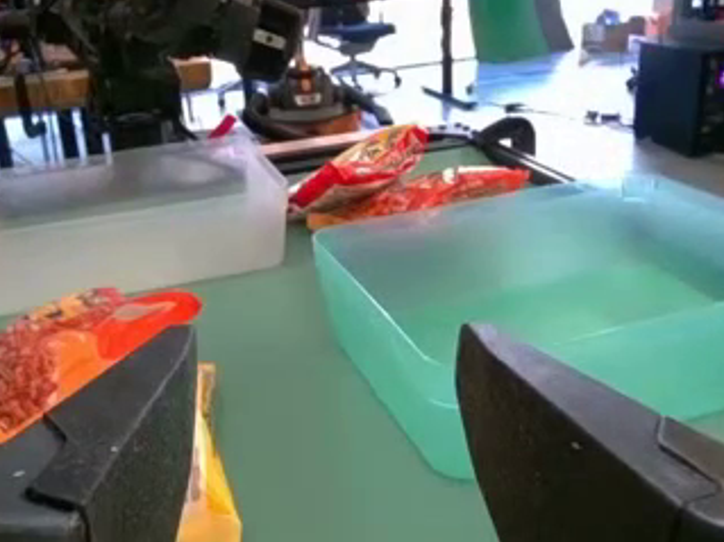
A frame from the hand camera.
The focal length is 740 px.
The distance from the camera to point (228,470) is 12.6 inches.
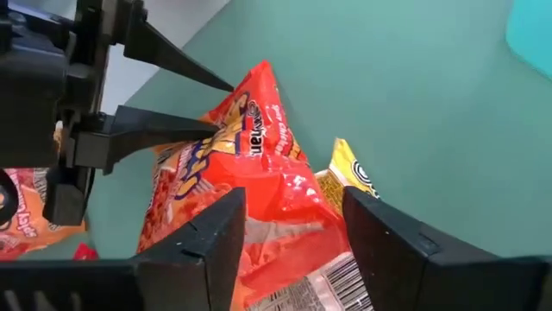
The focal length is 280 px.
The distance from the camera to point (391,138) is 6.5 inches.
